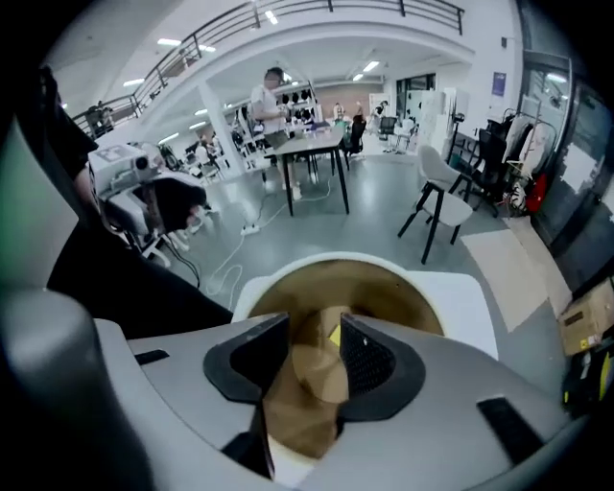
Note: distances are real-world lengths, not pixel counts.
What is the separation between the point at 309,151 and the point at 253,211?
1.257 m

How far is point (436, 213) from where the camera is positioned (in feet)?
2.503

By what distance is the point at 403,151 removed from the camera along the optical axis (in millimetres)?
3158

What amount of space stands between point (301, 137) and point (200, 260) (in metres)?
2.006

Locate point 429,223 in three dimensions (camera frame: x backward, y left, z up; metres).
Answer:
(-1.321, -1.232, 0.226)

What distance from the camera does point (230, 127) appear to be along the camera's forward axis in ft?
8.303

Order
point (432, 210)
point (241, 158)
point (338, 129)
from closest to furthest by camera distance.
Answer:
point (432, 210), point (338, 129), point (241, 158)

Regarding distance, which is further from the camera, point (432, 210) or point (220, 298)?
point (220, 298)

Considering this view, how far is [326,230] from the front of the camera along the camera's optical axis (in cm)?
150.0

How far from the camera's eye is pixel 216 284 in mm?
1274

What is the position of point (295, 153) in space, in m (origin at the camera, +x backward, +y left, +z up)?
(-1.205, 0.176, 0.840)

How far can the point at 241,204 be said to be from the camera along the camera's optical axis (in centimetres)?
223.5

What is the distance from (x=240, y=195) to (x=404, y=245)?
2.762 metres

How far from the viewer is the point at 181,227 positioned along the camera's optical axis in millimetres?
165

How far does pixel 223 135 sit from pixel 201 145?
1.585 metres

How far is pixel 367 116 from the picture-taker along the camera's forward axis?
3.847 metres

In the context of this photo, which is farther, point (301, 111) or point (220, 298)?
point (301, 111)

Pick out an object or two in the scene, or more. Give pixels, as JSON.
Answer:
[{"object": "yellow block", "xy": [334, 334]}]
